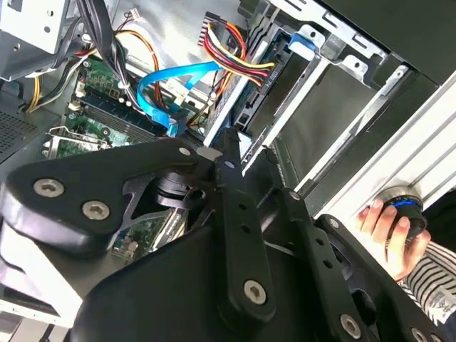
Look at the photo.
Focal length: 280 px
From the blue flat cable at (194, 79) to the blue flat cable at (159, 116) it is 0.119 m.
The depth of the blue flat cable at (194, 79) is 0.286 m.
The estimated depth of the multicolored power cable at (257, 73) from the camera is 0.185 m.
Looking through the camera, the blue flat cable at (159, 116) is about 0.182 m away.
